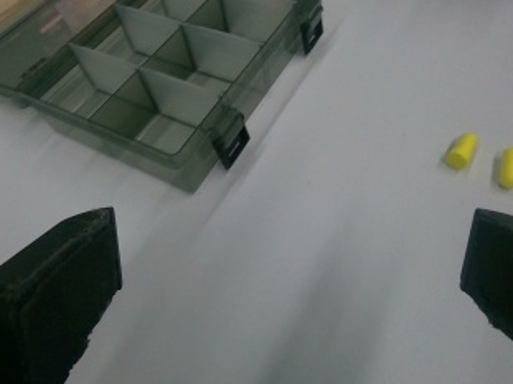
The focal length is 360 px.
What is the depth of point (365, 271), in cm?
19.3
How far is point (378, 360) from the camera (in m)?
0.172
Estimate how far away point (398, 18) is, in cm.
29.5
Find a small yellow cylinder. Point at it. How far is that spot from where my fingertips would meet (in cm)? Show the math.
Where the fingertips would meet: at (289, 221), depth ≈ 11.4 cm
Small yellow cylinder: at (461, 152), depth ≈ 21.1 cm
Ahead = object depth - fingertip depth = 21.1 - 11.4 = 9.7 cm
Right of the fingertips ≈ 11.0 cm
Down from the fingertips ≈ -3.4 cm
Total distance = √(ahead² + right² + down²) = √(9.7² + 11.0² + (-3.4)²) = 15.1 cm
